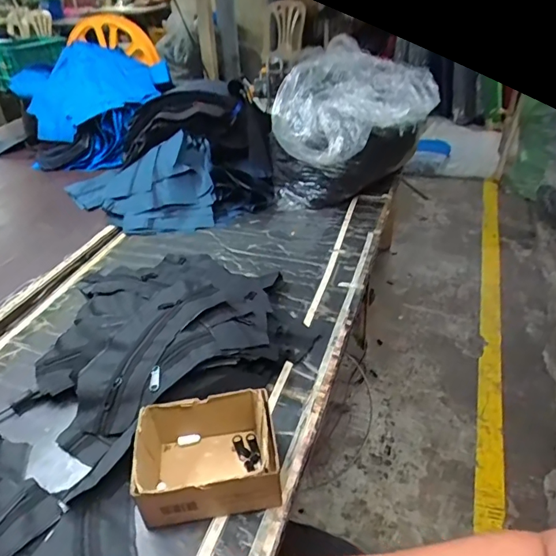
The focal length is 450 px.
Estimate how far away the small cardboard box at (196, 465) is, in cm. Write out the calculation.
Edge pixels: (131, 469), (276, 446)
Real size ≈ 18.2 cm
Size in pixels = √((276 - 131)² + (469 - 446)²) = 147 px
Depth = focal length · real size / size in pixels = 450 · 18.2 / 147 = 55.7 cm
